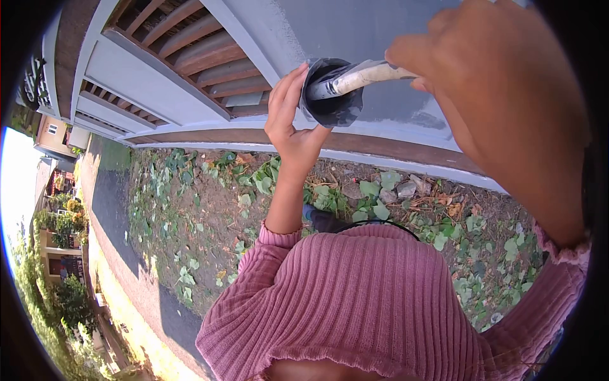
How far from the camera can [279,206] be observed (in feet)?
0.968

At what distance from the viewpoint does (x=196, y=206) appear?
1.664 meters

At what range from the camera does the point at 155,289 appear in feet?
5.724

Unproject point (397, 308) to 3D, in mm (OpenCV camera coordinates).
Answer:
(95, 114, 148)

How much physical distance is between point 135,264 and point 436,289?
10.840 ft

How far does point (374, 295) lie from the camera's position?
0.554 ft

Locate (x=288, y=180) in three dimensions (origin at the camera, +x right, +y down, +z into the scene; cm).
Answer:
(-1.5, -1.5, 26.1)

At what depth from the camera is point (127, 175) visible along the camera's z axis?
2.264 meters

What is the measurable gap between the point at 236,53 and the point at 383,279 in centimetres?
62.2

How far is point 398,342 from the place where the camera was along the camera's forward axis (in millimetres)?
111

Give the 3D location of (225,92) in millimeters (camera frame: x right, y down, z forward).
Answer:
(-311, -414, 696)

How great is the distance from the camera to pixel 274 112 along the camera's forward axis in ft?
0.642

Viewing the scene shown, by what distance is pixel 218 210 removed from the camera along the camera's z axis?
1575mm

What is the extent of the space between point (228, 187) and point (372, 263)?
150.4 centimetres

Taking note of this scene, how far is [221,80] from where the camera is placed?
0.603 meters
